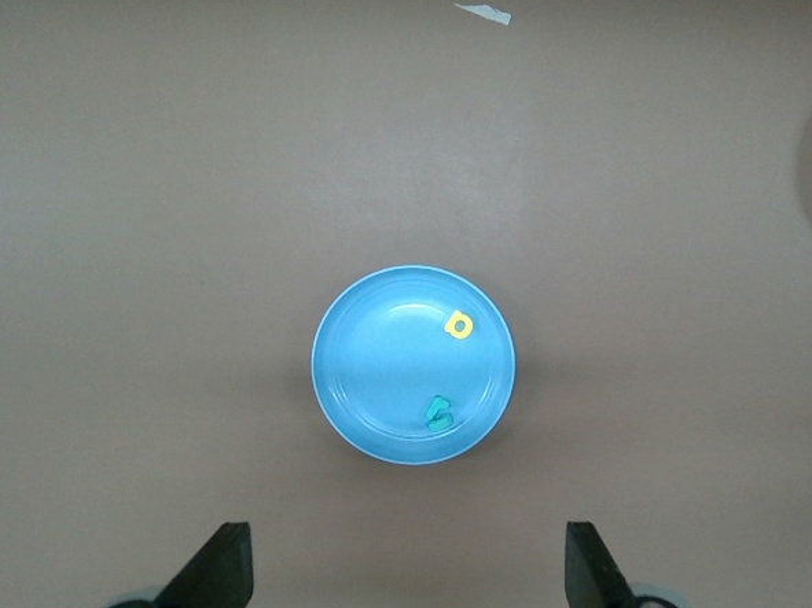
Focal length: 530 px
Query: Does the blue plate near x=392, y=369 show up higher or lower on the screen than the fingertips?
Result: higher
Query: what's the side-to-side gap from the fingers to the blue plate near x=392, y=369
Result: 4.2 cm left
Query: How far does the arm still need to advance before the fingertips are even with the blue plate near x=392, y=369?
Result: about 37.4 cm
